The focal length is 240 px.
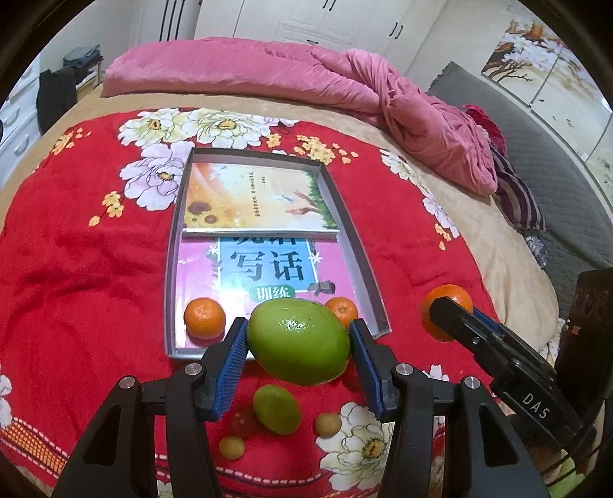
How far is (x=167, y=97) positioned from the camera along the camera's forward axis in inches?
17.33

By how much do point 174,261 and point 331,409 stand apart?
22.6 cm

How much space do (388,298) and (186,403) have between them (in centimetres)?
29.1

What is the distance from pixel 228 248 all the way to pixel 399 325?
23.5 cm

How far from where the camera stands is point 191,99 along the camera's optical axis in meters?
0.46

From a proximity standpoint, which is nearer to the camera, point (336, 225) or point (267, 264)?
point (267, 264)

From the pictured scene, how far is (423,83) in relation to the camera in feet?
5.25

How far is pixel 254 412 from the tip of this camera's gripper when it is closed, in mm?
117

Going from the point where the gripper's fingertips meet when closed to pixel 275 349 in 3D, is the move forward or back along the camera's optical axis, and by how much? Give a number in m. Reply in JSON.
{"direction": "back", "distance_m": 0.034}

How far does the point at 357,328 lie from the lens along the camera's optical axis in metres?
0.11

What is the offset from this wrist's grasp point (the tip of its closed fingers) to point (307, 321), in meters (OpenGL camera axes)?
(0.003, 0.009, 0.030)

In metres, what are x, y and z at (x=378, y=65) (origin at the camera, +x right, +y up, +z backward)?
(0.294, 0.755, -0.636)

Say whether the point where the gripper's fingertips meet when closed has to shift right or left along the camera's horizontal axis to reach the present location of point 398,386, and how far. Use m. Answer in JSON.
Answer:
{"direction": "right", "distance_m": 0.034}

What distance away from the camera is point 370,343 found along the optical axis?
9.4cm

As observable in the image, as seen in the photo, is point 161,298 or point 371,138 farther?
point 371,138

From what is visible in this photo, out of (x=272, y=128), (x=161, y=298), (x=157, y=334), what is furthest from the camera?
(x=272, y=128)

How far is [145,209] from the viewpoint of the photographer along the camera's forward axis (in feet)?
0.81

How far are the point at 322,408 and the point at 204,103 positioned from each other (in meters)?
0.67

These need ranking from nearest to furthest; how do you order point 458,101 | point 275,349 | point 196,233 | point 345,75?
point 275,349
point 196,233
point 345,75
point 458,101

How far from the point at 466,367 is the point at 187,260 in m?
0.42

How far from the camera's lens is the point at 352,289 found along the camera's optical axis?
29.4cm

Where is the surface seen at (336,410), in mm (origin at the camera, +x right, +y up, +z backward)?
(37, -155, -211)

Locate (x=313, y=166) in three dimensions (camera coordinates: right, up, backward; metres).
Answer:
(0.020, 0.167, -0.390)

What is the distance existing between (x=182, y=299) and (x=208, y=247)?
0.07 m

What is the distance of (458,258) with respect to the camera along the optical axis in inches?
15.65

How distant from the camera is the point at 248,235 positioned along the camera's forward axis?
0.28 metres

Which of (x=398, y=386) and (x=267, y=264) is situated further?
(x=267, y=264)
